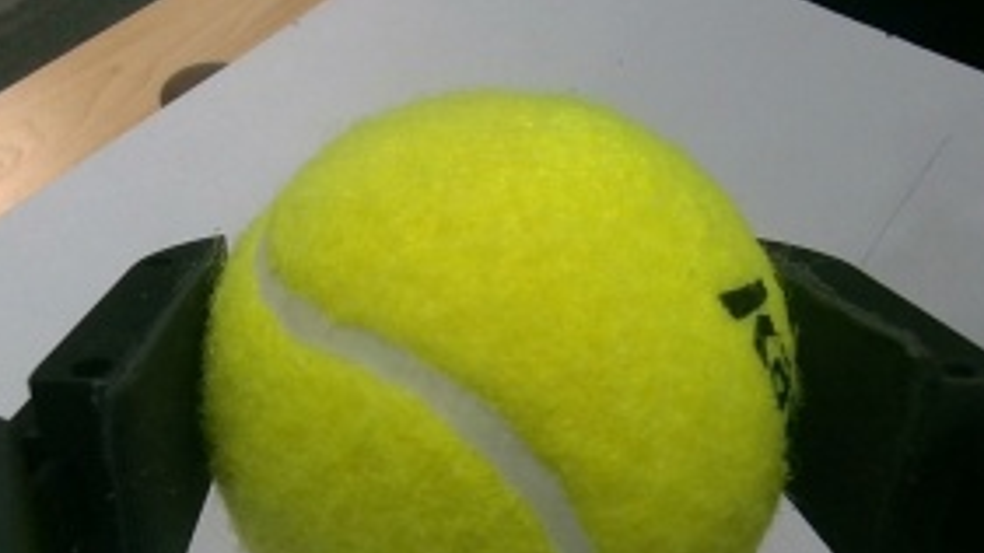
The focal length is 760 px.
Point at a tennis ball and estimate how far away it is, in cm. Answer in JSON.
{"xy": [499, 369], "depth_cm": 7.2}
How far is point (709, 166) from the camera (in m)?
0.35
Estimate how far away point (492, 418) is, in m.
0.07
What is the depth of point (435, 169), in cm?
7.9
